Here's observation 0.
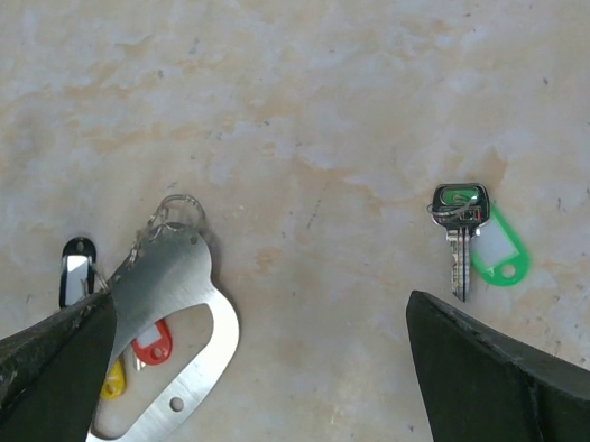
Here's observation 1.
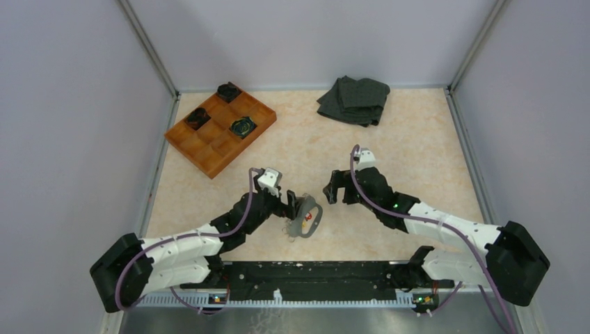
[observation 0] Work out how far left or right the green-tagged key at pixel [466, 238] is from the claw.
right 9.0 cm
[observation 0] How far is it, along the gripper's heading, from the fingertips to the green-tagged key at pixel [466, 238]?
5.9 cm
